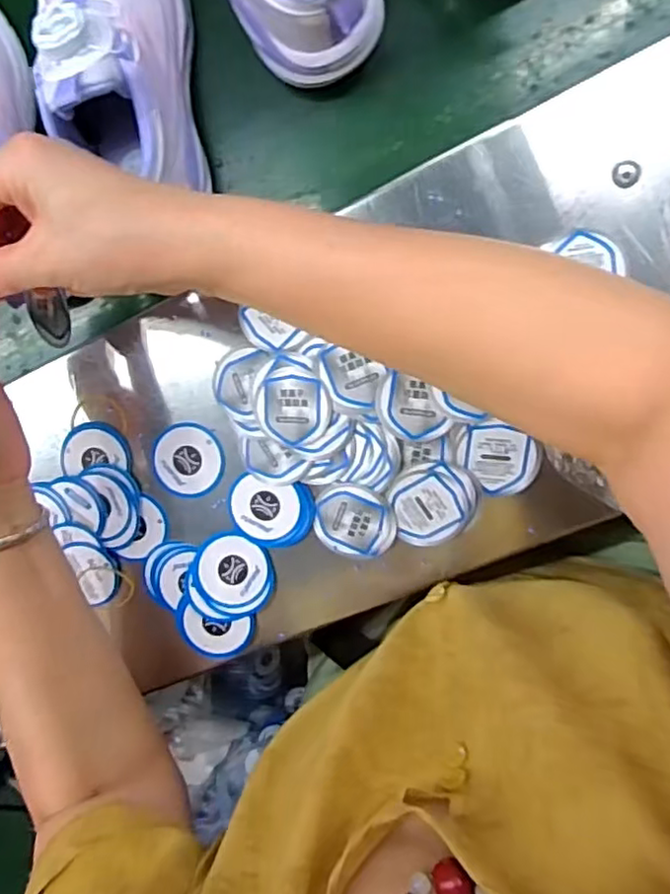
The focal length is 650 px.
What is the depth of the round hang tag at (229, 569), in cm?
43.0
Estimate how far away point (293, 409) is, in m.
0.402
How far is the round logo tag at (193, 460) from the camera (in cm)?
43.2
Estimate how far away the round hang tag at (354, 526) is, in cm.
41.4
